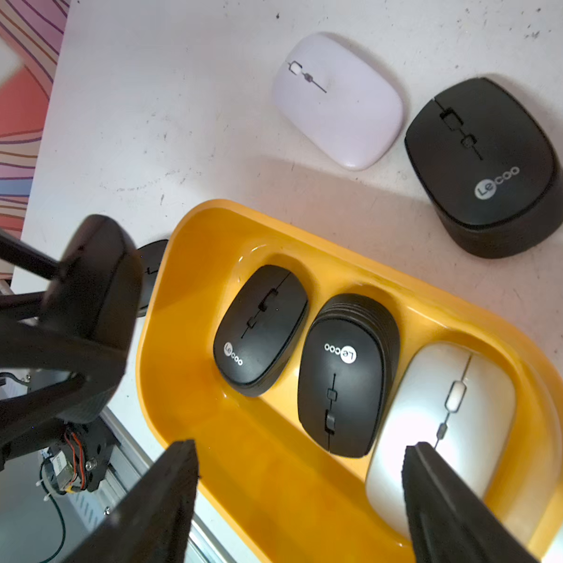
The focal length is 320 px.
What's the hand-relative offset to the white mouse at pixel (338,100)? right by 1.9 cm, up by 9.5 cm, forward by 19.0 cm
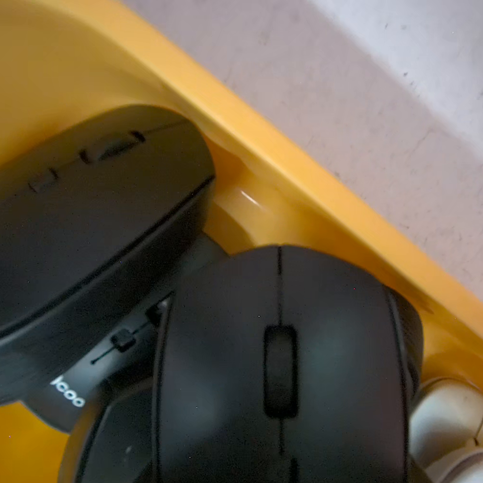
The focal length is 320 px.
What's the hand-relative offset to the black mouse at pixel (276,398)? left by 0.4 cm, up by 3.4 cm, back by 0.8 cm
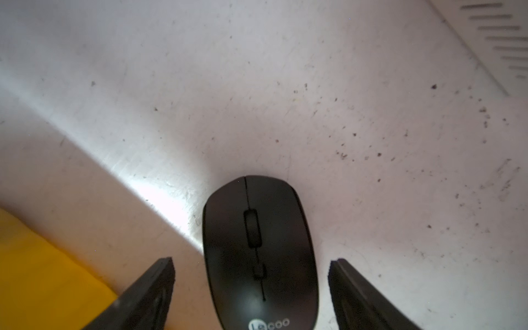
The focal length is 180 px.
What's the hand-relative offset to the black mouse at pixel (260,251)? right by 0.1 cm, up by 1.1 cm, forward by 0.1 cm
